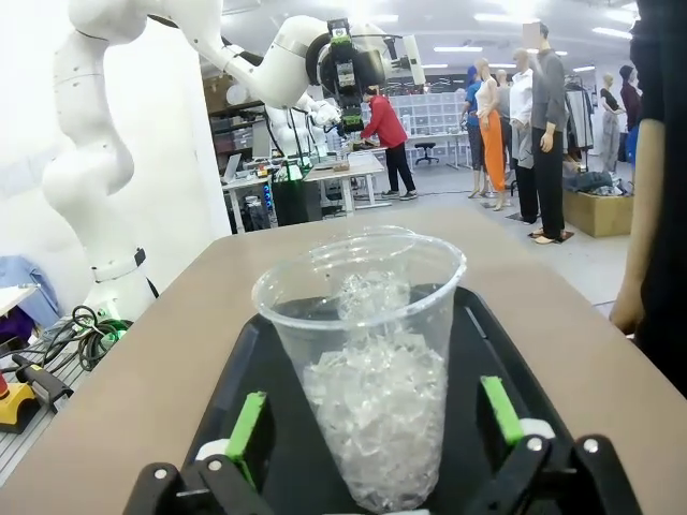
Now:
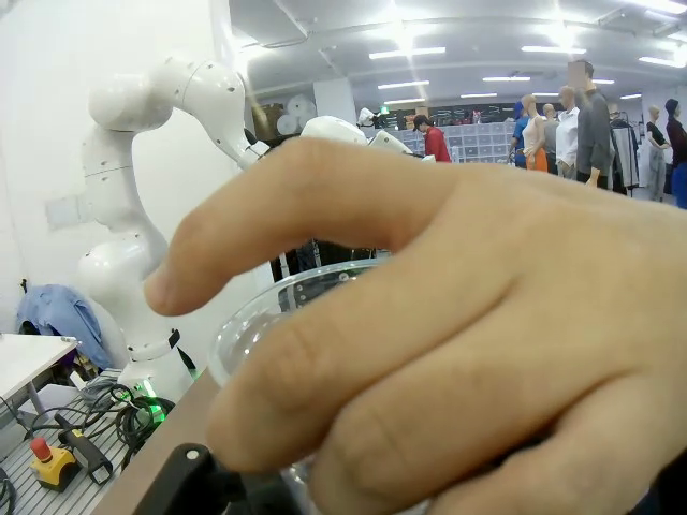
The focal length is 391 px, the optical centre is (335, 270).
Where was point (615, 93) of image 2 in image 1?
[568, 65]
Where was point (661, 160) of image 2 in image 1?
[615, 125]
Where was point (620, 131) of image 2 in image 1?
[574, 94]
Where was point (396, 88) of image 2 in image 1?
hidden
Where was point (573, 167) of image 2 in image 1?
[528, 125]
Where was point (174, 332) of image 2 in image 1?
[139, 250]
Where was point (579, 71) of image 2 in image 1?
[533, 32]
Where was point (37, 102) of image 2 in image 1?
out of view
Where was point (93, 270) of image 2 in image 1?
[58, 177]
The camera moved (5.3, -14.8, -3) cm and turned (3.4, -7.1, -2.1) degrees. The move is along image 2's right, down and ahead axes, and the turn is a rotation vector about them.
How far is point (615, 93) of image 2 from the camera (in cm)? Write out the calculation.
Match in image 1: (568, 65)
Lens distortion: too large to triangulate
Depth by eye ≈ 489.5 cm
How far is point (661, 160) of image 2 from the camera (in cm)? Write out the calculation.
Match in image 1: (615, 125)
Lens distortion: too large to triangulate
Depth by eye ≈ 412.8 cm
